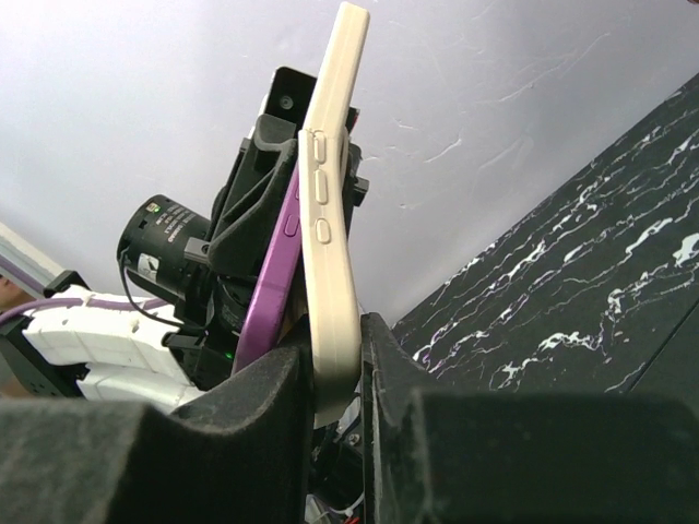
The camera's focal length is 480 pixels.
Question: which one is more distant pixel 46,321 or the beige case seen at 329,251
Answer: Pixel 46,321

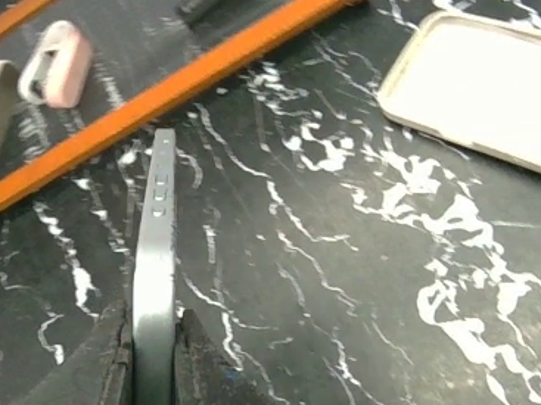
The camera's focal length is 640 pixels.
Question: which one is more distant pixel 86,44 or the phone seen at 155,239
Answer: Pixel 86,44

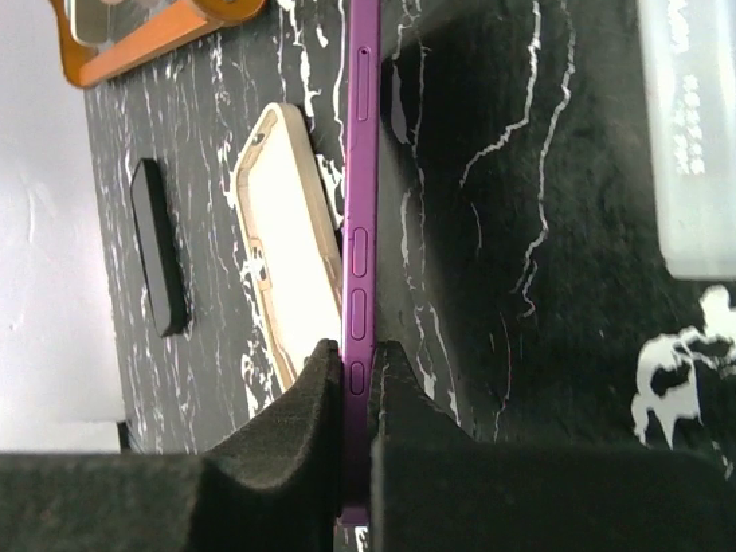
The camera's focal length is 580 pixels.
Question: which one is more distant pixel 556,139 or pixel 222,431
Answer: Pixel 222,431

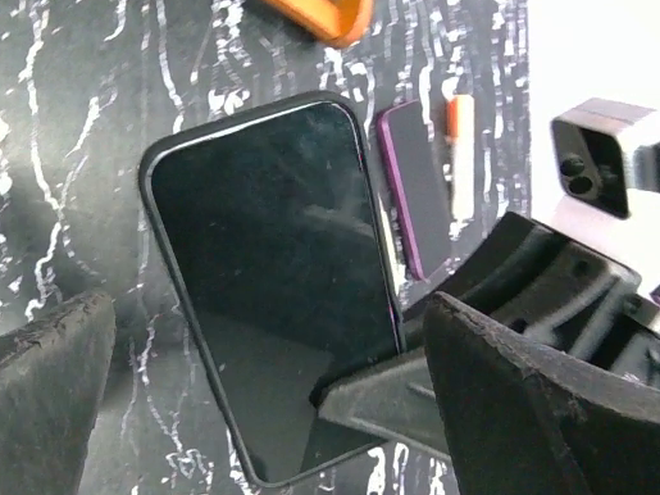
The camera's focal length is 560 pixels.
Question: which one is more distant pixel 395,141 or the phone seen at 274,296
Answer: Pixel 395,141

